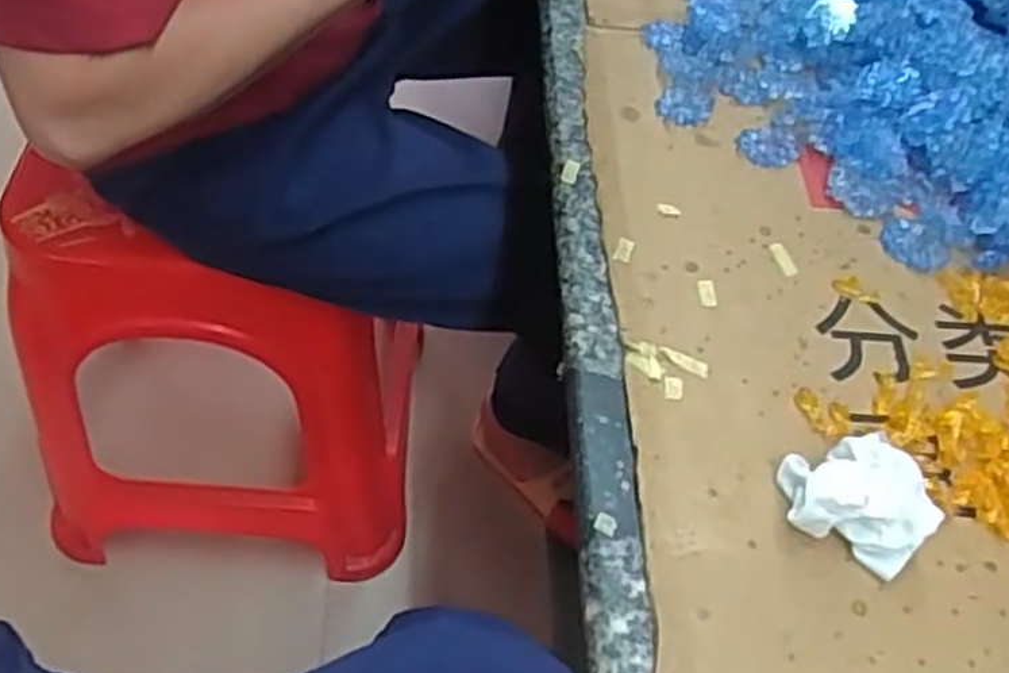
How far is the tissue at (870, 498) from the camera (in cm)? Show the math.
Edge pixels: (786, 455), (916, 553)
Real size ≈ 6.6 cm
Size in pixels = √((916 − 786)² + (553 − 455)²) = 163 px
Focal length ≈ 960 px
Depth = focal length × real size / size in pixels = 960 × 6.6 / 163 = 38.9 cm
